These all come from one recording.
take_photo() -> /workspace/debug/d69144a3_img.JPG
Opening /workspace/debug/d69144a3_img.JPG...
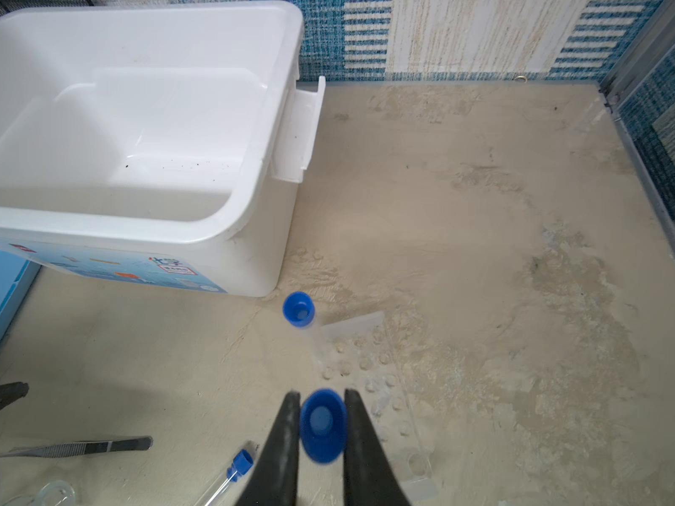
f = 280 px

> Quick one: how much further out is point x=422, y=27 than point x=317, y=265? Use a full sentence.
Relative to the camera, point x=422, y=27 is deeper than point x=317, y=265 by 9.8cm.
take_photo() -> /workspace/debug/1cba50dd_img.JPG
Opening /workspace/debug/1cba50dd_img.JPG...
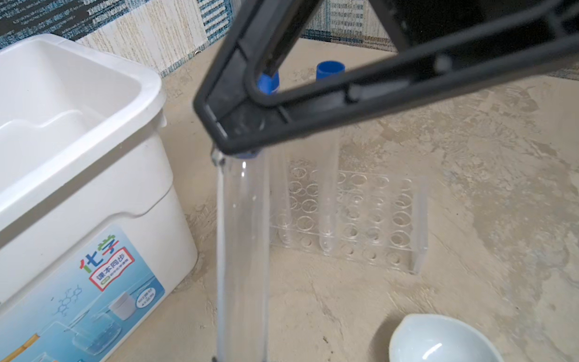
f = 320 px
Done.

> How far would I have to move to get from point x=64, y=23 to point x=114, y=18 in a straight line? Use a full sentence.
Point x=64, y=23 and point x=114, y=18 are 8.3cm apart.
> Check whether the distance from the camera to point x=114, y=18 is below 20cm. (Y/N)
N
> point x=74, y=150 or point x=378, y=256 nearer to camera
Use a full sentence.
Looking at point x=74, y=150 and point x=378, y=256, the camera sits closer to point x=74, y=150.
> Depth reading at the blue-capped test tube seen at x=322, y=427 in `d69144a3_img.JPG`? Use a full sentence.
The estimated depth of the blue-capped test tube seen at x=322, y=427 in `d69144a3_img.JPG` from the camera is 7.7cm.
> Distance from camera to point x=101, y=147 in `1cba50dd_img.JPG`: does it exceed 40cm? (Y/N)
N
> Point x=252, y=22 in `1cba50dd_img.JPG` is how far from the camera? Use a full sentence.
The distance from the camera to point x=252, y=22 in `1cba50dd_img.JPG` is 6.9cm.
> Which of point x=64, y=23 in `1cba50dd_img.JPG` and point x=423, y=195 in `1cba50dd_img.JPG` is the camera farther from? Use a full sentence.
When point x=64, y=23 in `1cba50dd_img.JPG` and point x=423, y=195 in `1cba50dd_img.JPG` are compared by camera distance, the farther is point x=64, y=23 in `1cba50dd_img.JPG`.
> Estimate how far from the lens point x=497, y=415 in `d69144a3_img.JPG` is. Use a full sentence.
From the lens, point x=497, y=415 in `d69144a3_img.JPG` is about 26.5cm away.
